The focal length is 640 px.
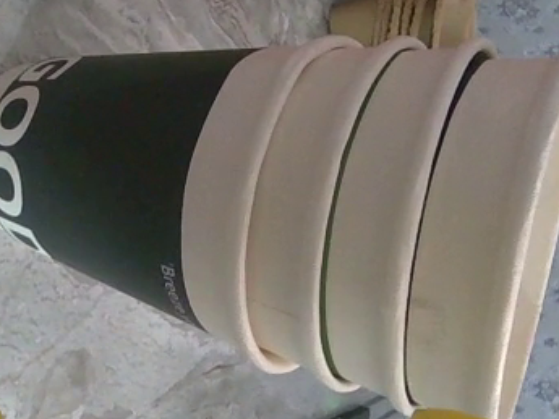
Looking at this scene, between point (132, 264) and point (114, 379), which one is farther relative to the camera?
point (114, 379)

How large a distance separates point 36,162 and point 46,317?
9.1 cm

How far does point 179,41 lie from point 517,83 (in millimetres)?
185

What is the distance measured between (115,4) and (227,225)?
0.475 ft

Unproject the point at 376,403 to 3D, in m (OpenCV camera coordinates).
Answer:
(0.102, 0.209, 0.701)

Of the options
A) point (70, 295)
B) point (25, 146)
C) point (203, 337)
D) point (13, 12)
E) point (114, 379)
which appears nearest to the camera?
point (25, 146)

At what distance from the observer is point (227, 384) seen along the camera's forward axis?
38.3 cm

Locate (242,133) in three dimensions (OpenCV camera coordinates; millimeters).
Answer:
(-8, -16, 133)

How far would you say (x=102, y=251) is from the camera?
0.522ft

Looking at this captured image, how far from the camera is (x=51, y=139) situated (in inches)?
6.46

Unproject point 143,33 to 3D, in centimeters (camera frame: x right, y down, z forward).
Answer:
(-5.6, -7.2, 25.5)

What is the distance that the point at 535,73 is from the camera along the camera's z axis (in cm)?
12.4

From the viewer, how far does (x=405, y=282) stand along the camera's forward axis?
11.8cm

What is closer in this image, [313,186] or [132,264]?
[313,186]

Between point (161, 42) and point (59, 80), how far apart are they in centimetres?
9.8

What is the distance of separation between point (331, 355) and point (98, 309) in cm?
15.6

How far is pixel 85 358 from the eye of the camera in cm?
26.0

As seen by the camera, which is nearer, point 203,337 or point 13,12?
point 13,12

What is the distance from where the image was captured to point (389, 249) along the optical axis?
0.12 meters

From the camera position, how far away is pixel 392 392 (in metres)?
0.13

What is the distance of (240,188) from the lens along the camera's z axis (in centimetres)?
13.0

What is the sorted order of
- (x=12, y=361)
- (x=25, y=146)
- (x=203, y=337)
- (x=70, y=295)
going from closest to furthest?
1. (x=25, y=146)
2. (x=12, y=361)
3. (x=70, y=295)
4. (x=203, y=337)

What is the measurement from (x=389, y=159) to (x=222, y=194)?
0.03 m
